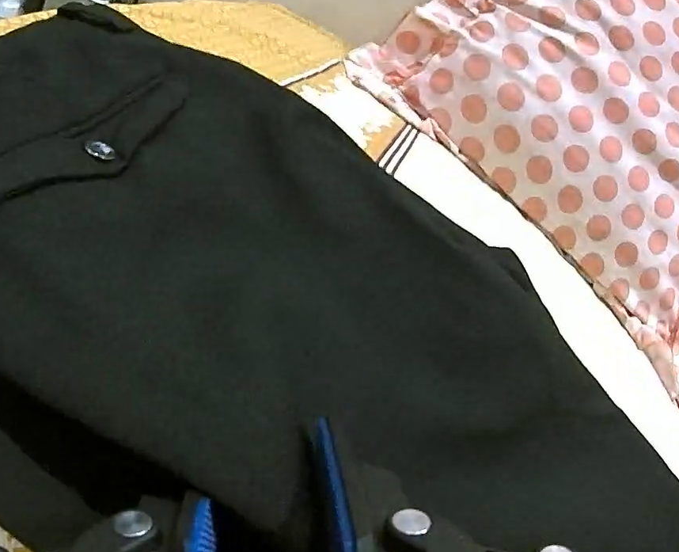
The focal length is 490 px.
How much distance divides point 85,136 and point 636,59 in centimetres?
51.3

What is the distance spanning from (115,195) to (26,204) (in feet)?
0.10

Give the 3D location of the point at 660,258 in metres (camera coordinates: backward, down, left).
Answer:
(-0.457, -0.026, -0.359)

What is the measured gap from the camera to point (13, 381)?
89 millimetres

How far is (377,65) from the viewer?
507 millimetres

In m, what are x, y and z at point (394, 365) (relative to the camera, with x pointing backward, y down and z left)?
(-0.164, 0.030, -0.019)

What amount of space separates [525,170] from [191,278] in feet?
1.36

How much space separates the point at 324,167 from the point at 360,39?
45.5cm

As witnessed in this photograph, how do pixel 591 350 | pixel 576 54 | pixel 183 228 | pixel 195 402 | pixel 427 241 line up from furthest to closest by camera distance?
pixel 576 54 → pixel 591 350 → pixel 427 241 → pixel 183 228 → pixel 195 402

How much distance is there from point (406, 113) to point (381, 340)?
36.0cm

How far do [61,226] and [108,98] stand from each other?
0.273ft

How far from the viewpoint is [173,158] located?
0.18m

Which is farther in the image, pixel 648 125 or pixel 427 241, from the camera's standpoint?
pixel 648 125

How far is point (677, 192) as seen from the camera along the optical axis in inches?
17.23

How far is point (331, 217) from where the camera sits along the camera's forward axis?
197 mm

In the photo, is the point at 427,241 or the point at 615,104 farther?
the point at 615,104

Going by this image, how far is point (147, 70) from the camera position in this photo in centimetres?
20.9

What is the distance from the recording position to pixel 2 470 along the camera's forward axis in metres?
0.09

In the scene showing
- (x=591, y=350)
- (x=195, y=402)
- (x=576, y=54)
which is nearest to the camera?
(x=195, y=402)

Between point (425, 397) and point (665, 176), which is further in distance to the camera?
point (665, 176)

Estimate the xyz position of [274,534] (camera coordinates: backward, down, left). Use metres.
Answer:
(-0.095, 0.056, 0.013)

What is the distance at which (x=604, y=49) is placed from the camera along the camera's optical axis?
0.41 metres

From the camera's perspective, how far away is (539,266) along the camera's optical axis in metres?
0.41
